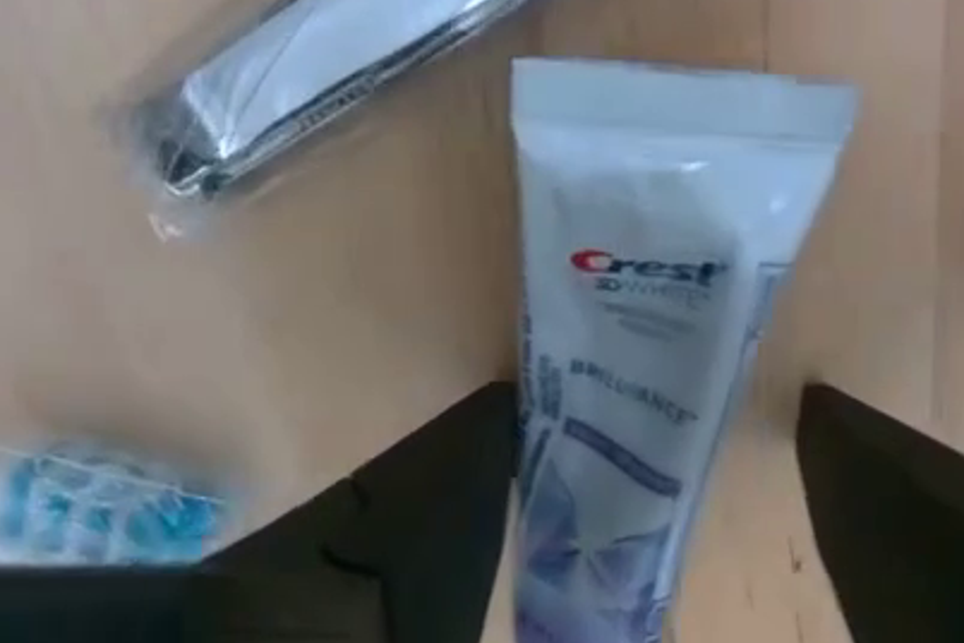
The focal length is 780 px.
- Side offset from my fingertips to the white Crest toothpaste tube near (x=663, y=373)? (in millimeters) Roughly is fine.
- 4 millimetres left
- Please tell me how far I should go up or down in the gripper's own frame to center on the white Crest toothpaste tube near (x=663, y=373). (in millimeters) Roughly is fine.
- 18 millimetres up
